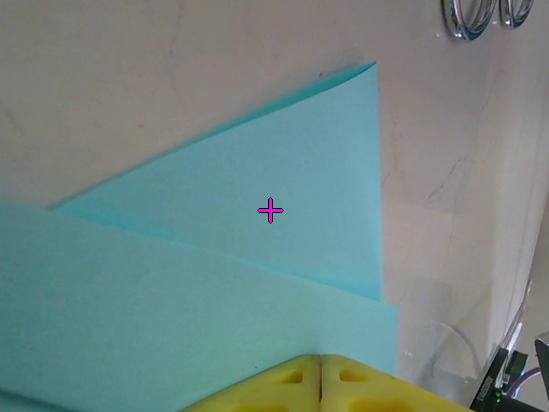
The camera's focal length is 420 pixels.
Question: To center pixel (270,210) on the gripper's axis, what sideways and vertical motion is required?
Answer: 9 millimetres left and 40 millimetres up.

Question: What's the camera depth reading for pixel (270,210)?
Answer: 77 millimetres from the camera.

